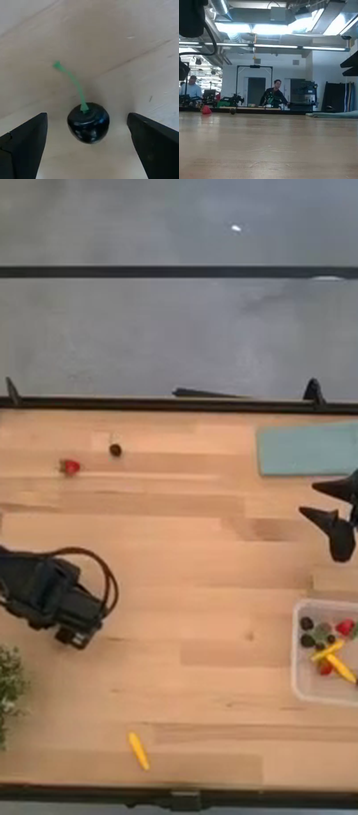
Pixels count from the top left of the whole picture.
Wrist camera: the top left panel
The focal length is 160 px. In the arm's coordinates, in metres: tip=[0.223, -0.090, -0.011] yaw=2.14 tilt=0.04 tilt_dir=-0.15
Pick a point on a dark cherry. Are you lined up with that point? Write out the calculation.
Dark cherry: pixel (88, 122)
Where the gripper would land: (84, 119)
Offset right in the image ≈ 0.002 m
Offset up in the image ≈ 0.002 m
Image right, in the arm's axes = (cos(yaw), sin(yaw)) = (cos(2.14), sin(2.14)) = (-0.539, 0.842)
Image up, in the arm's axes = (-sin(yaw), cos(yaw)) = (-0.842, -0.539)
Move = offset right * image right + offset up * image up = 0.002 * (-0.539, 0.842) + 0.002 * (-0.842, -0.539) = (-0.003, 0.001) m
Goal = tip + move = (0.223, -0.090) + (-0.003, 0.001) = (0.220, -0.089) m
Length of the move = sqrt((-0.003)^2 + 0.001^2) = 0.003 m
Lined up (within 0.02 m)? 0.003 < 0.02, so yes
